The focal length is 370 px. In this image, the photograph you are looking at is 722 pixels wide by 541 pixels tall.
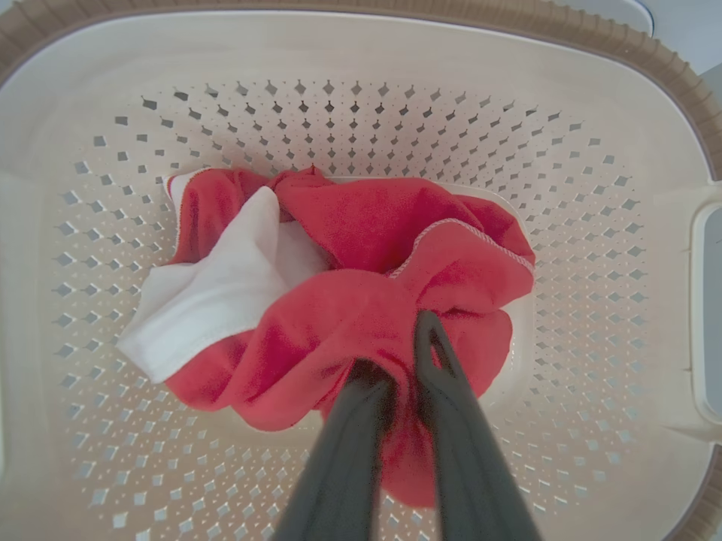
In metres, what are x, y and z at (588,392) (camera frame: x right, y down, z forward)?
(0.113, 0.061, 0.166)

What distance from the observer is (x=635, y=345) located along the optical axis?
0.489 feet

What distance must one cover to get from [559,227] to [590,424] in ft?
0.336

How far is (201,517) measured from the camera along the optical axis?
0.594ft

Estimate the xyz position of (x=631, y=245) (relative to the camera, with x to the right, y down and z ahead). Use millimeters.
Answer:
(123, -12, 152)

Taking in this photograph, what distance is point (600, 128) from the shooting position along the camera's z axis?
0.153 metres

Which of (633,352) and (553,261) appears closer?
(633,352)

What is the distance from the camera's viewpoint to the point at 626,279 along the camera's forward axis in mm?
154

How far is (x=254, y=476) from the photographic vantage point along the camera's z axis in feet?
0.672

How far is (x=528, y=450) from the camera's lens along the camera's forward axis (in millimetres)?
181

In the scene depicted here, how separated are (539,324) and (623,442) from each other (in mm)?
72

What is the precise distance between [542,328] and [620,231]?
2.65 inches

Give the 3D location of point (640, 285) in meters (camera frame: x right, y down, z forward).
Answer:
(0.125, 0.007, 0.148)

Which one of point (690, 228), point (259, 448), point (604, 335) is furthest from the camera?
point (259, 448)

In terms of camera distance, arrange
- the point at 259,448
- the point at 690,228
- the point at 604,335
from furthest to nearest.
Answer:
the point at 259,448 > the point at 604,335 > the point at 690,228

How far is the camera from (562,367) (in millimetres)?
180

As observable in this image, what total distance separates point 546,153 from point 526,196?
0.090 feet

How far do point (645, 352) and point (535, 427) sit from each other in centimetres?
7.1

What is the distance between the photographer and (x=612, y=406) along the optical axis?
6.09 inches

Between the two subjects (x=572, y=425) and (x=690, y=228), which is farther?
(x=572, y=425)

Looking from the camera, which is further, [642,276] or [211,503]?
[211,503]

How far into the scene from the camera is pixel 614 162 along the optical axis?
0.154m

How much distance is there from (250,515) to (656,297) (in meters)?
0.218
